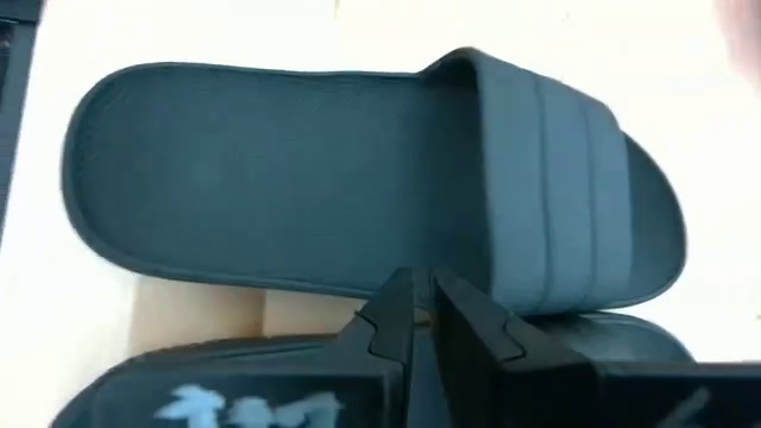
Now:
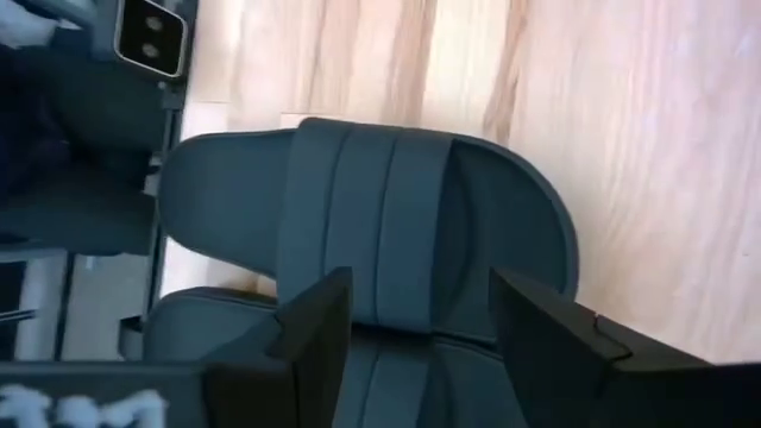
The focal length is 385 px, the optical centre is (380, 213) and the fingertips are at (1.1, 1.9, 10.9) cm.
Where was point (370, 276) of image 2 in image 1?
[588, 246]
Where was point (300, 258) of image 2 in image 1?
[523, 236]
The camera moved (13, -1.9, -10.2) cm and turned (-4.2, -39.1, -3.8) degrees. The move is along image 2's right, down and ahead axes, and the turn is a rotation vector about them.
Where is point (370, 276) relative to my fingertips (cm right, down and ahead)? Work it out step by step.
Match in image 1: (588, 246)
Lens distortion: small
Without the rotation = (588, 246) rotated by (4.2, 39.1, 3.8) degrees = (1291, 287)
Parallax in x = 1291 − 370 = 921 px
Pixels from centre = 1291 − 380 = 911 px
Depth = (focal length × move right − pixels from centre × move ahead) / parallax = (385 × 13 − 911 × (-10.2)) / 921 = (5005 − (-9292.2)) / 921 = 14297.2 / 921 = 15.5 cm
Right of the camera = (x − centre x) × depth / focal length = (370 − 380) × 15.5 / 385 = -0.4 cm
Down from the camera = (y − centre y) × depth / focal length = (276 − 213) × 15.5 / 385 = 2.5 cm
From the fingertips = (right, down, depth) − fingertips = (-0.4, 2.5, 15.5) − (1.1, 1.9, 10.9) = (-1.5, 0.6, 4.6) cm
Between the fingers? no
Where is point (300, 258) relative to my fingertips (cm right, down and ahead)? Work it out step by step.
Match in image 1: (523, 236)
Lens distortion: small
Without the rotation = (523, 236) rotated by (4.2, 39.1, 3.8) degrees = (1027, 245)
Parallax in x = 1027 − 300 = 727 px
Pixels from centre = 1027 − 380 = 647 px
Depth = (focal length × move right − pixels from centre × move ahead) / parallax = (385 × 13 − 647 × (-10.2)) / 727 = (5005 − (-6599.4)) / 727 = 11604.4 / 727 = 16.0 cm
Right of the camera = (x − centre x) × depth / focal length = (300 − 380) × 16.0 / 385 = -3.3 cm
Down from the camera = (y − centre y) × depth / focal length = (258 − 213) × 16.0 / 385 = 1.9 cm
From the fingertips = (right, down, depth) − fingertips = (-3.3, 1.9, 16.0) − (1.1, 1.9, 10.9) = (-4.4, 0.0, 5.1) cm
Between the fingers? no
